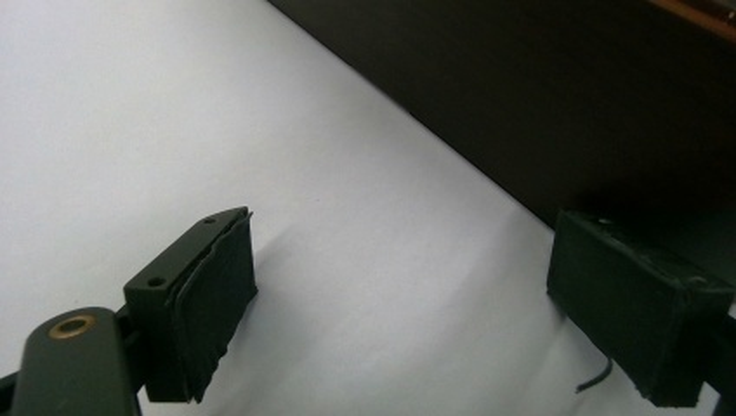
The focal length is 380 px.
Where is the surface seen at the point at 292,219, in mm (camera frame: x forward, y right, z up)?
(113, -23, -3)

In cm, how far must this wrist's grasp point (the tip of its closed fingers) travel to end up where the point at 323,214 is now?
2.4

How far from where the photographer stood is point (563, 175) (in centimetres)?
8.5

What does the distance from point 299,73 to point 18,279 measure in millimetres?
103

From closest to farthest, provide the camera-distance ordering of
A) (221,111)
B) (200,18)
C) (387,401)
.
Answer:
(387,401) < (221,111) < (200,18)

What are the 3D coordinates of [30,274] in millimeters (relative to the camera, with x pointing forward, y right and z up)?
(96, -87, -17)

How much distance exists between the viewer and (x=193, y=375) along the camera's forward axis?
2.58 inches

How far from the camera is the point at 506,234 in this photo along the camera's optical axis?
0.10 metres

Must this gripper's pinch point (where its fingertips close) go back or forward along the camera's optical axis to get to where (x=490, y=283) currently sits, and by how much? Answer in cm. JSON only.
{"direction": "back", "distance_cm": 2.0}

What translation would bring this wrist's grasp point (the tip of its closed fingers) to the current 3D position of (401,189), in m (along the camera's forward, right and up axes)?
(0.004, 0.001, 0.013)

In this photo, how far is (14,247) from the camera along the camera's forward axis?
0.326ft

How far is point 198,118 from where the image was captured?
0.432ft

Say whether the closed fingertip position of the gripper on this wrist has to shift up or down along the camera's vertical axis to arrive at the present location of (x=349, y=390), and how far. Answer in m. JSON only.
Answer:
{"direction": "down", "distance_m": 0.033}

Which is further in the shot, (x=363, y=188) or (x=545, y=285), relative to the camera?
(x=363, y=188)

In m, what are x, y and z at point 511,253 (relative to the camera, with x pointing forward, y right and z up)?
(0.097, 0.037, -0.012)

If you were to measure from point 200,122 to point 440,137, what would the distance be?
83 millimetres

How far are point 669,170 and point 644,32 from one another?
1.08 inches

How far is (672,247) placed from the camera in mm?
74

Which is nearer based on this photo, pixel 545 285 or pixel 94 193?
pixel 545 285

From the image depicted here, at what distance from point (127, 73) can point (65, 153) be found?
0.04 metres

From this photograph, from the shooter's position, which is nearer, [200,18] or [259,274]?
[259,274]

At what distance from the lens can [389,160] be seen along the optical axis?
0.396 ft

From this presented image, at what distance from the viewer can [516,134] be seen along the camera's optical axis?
0.10m

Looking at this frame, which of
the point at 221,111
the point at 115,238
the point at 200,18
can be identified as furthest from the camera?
the point at 200,18

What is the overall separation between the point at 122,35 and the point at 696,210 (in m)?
0.20

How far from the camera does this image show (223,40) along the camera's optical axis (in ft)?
0.49

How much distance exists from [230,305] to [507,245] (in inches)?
2.75
